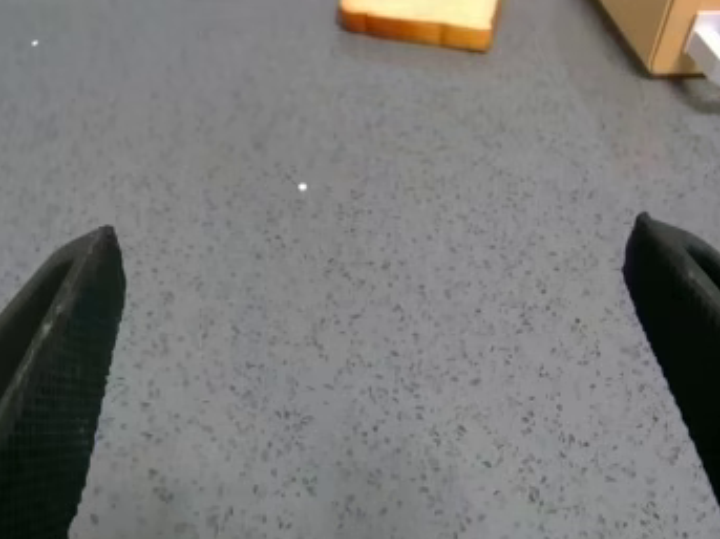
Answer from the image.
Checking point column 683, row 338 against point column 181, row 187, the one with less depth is point column 683, row 338.
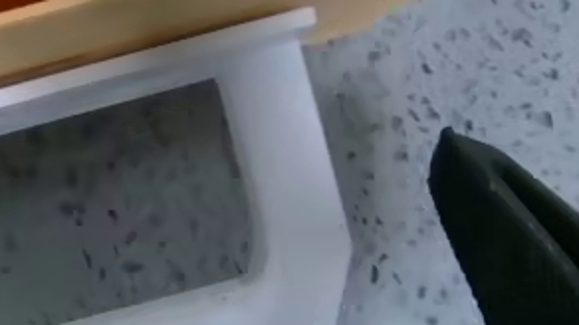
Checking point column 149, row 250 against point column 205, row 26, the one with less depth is point column 205, row 26.
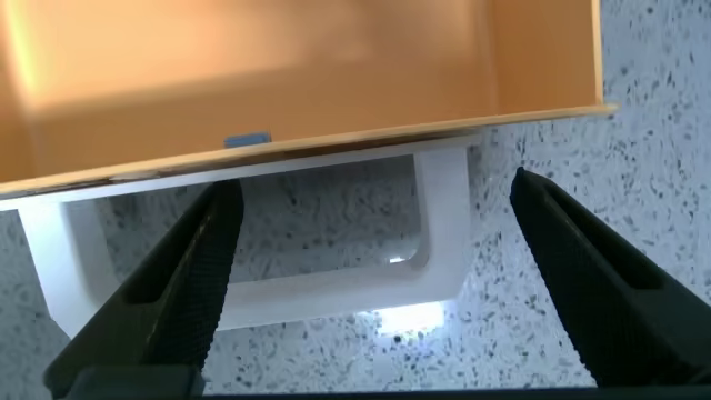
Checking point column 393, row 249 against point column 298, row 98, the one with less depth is point column 298, row 98.
